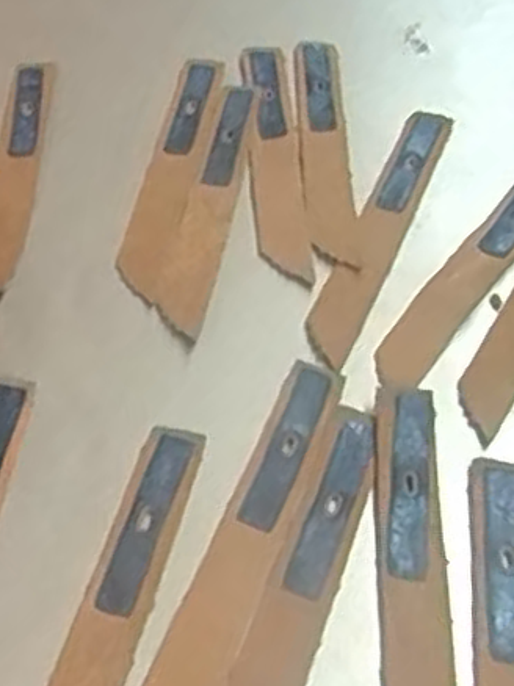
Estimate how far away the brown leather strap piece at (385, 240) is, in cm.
33.1
